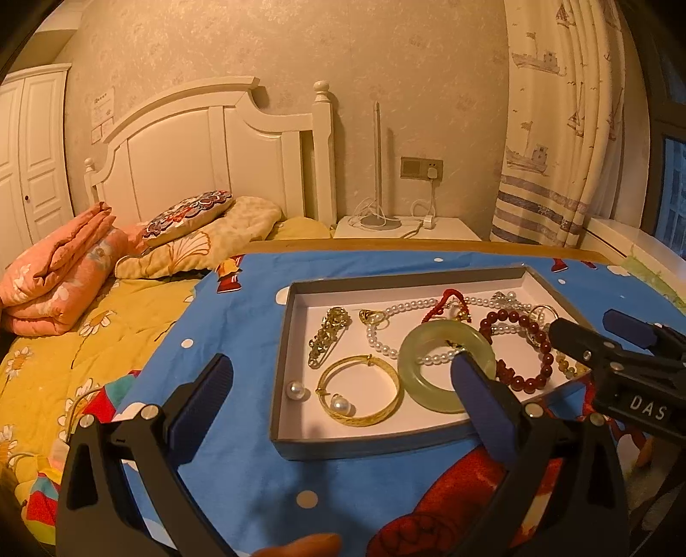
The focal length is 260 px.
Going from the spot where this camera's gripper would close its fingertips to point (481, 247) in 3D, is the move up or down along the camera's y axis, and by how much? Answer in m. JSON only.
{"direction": "up", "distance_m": 0.093}

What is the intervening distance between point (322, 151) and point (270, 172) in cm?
23.4

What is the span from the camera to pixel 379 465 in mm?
134

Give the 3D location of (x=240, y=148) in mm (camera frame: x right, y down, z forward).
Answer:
(-415, -548, 930)

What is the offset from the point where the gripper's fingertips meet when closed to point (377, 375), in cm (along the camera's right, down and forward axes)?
(2.8, 3.8, 6.4)

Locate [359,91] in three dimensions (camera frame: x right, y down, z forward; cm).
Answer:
(6.8, -74.0, 83.2)

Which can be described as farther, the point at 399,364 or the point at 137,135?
the point at 137,135

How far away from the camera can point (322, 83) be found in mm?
774

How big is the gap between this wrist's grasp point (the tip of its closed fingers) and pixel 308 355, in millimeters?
95

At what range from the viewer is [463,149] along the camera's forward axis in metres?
0.91

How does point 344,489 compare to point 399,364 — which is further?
point 399,364

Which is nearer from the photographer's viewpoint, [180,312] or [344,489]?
[344,489]

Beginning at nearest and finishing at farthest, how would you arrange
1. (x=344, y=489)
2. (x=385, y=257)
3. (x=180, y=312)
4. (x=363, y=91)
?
(x=344, y=489) < (x=385, y=257) < (x=180, y=312) < (x=363, y=91)

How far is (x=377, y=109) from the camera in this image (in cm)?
79.5

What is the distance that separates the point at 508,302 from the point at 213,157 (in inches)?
45.61

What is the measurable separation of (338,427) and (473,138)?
1.13 meters

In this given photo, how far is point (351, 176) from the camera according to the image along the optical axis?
1010 millimetres

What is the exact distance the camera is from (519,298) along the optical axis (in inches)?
10.68

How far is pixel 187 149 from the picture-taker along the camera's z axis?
92.9 cm

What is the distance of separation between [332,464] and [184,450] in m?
0.10

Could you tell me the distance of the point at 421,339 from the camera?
0.20 meters

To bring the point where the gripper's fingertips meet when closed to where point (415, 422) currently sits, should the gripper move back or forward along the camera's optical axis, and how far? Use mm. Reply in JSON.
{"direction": "forward", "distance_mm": 26}

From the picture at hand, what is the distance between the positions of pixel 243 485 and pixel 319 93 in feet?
3.51

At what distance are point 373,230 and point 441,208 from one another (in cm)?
36.6

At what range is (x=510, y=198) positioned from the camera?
70.8cm

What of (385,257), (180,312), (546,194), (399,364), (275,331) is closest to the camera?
(399,364)

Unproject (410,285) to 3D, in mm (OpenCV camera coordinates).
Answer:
(73, 4, 278)
